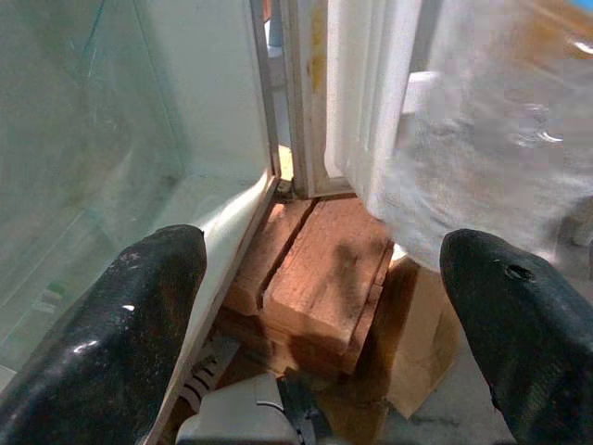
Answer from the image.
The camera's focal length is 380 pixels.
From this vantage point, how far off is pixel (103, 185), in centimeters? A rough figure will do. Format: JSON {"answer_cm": 31}
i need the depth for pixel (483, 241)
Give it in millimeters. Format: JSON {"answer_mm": 86}
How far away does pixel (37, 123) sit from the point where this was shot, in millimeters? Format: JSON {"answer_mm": 244}
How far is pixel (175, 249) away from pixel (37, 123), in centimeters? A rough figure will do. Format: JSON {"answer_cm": 23}
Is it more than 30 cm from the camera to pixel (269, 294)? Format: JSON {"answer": true}
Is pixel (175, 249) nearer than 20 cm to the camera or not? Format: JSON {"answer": true}
